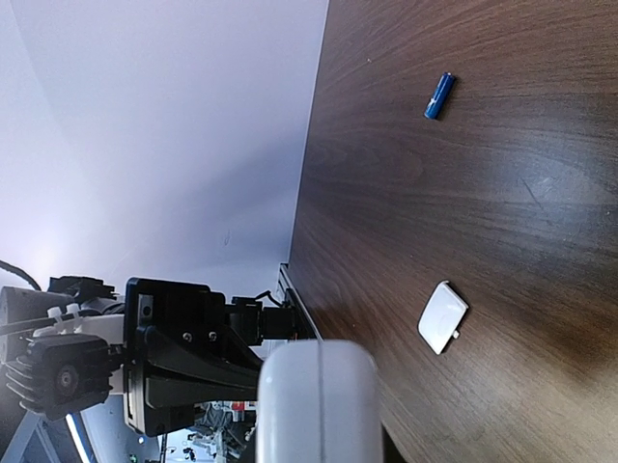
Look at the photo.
**Estimate how far pixel column 431, row 93 lies from pixel column 138, row 212 in the physical scene.**
About 25.6 in

**So how far away from us is pixel column 304, row 248 in this picture?**
About 24.4 in

**Let me know the depth of pixel column 332, row 97.**
About 21.0 in

**How much more distant than pixel column 572, row 156 is pixel column 431, row 93?**
About 5.2 in

